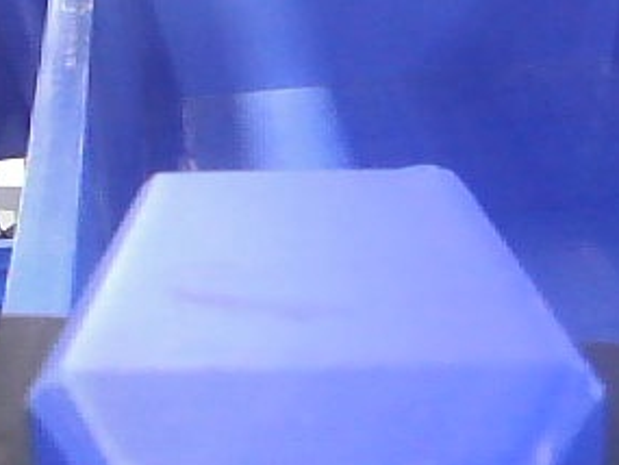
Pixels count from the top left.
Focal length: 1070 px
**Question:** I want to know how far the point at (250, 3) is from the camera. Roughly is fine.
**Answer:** 0.65m.

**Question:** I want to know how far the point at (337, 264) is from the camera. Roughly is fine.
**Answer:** 0.10m.

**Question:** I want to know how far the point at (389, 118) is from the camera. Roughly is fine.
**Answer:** 0.66m.

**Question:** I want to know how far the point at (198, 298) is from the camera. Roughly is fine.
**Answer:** 0.09m.

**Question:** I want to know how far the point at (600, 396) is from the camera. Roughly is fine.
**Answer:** 0.08m.

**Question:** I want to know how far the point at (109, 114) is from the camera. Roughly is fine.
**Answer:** 0.42m.

